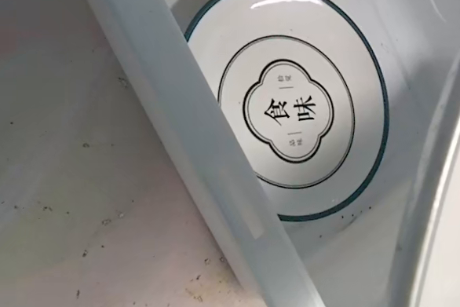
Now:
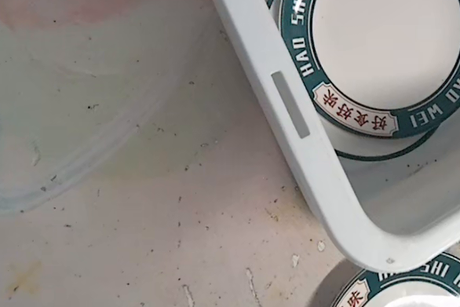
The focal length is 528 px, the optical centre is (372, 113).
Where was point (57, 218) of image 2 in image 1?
out of view
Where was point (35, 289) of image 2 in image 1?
out of view
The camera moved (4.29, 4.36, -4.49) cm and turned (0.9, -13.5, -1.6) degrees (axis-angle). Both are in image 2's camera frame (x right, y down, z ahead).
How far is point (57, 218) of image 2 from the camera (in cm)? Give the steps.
Same point in image 1: out of view, so can't triangulate
Depth by eye ~ 36.8 cm
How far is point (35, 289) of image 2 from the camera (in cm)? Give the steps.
Same point in image 1: out of view, so can't triangulate
Depth by eye ~ 35.4 cm
